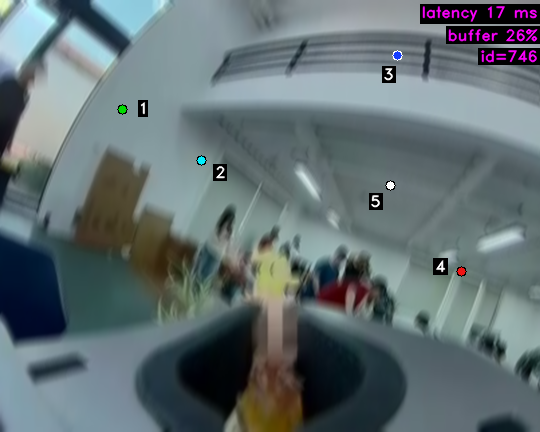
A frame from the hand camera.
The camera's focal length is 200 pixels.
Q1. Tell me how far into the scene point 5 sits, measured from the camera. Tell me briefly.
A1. Estimated at 286 cm.

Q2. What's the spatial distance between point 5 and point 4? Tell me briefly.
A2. 432 cm

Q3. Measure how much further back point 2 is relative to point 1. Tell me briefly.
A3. Approximately 133 cm.

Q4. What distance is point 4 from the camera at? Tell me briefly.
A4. Roughly 427 cm.

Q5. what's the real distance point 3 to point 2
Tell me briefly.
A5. Best guess: 336 cm.

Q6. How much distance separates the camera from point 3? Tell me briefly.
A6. Somewhere near 149 cm.

